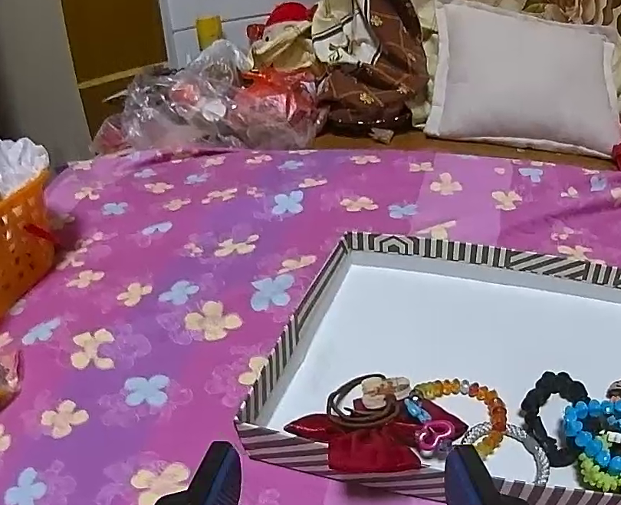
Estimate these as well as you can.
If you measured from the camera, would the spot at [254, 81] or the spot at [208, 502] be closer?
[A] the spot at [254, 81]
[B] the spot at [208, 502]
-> B
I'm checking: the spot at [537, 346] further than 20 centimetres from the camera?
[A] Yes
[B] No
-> A
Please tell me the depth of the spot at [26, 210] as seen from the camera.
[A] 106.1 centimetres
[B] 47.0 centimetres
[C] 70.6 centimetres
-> B
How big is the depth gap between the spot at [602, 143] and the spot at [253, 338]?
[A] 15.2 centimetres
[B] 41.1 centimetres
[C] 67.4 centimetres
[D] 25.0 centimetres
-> B
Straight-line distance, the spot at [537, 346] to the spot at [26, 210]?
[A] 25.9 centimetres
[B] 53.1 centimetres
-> B
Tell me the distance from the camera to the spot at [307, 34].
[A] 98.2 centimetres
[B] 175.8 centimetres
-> A
